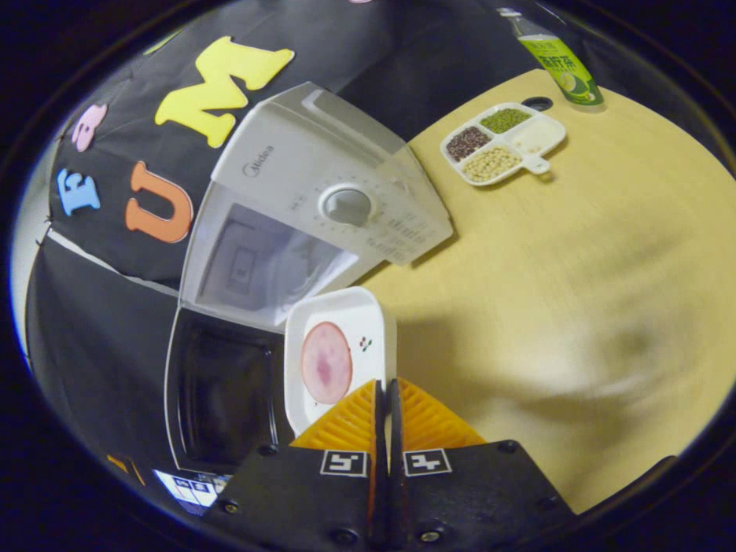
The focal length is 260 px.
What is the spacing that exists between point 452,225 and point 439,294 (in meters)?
0.098

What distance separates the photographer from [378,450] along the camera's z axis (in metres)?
0.075

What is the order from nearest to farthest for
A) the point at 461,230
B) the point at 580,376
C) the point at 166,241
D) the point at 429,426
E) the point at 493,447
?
1. the point at 493,447
2. the point at 429,426
3. the point at 580,376
4. the point at 461,230
5. the point at 166,241

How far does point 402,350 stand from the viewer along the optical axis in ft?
0.900

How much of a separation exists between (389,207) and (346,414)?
0.632 ft

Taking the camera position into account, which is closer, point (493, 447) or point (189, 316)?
point (493, 447)

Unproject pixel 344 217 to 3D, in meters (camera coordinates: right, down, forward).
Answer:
(-0.021, -0.059, 0.217)

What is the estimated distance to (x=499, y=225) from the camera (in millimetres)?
233

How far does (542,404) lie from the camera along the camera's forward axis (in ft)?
0.443

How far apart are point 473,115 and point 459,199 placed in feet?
0.707

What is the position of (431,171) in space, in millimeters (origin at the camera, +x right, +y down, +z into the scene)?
(97, -188, 352)

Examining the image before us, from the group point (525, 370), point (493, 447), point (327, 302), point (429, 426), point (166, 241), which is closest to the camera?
point (493, 447)

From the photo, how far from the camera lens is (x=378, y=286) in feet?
1.149

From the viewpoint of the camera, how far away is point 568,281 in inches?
6.25

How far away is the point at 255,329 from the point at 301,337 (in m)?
0.261

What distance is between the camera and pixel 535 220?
0.200 metres

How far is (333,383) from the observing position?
0.200m

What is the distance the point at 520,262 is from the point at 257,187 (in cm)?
24.7

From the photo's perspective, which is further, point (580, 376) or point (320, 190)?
point (320, 190)

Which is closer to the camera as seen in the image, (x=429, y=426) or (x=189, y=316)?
(x=429, y=426)

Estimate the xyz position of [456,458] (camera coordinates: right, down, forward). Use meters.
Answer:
(0.028, 0.068, 0.057)

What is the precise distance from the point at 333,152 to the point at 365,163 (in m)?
0.029

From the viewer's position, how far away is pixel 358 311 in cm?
20.5
